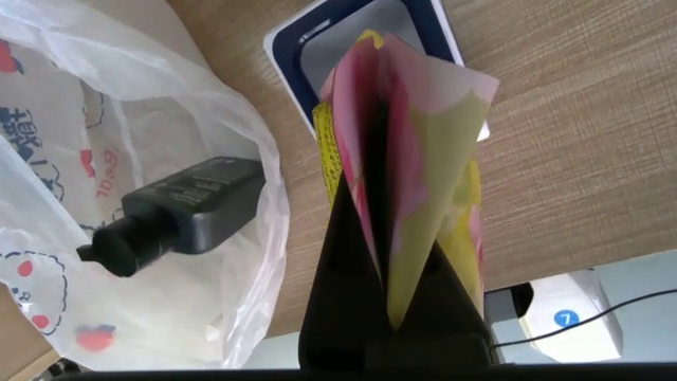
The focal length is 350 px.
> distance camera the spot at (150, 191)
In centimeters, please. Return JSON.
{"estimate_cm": 22.1}
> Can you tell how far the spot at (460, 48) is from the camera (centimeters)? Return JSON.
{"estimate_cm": 21.6}
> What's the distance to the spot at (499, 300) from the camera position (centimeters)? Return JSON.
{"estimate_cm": 87.6}
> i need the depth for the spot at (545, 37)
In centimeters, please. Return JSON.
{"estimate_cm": 20.0}
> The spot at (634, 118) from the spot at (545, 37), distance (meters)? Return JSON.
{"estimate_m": 0.071}
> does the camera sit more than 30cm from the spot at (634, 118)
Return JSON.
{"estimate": false}
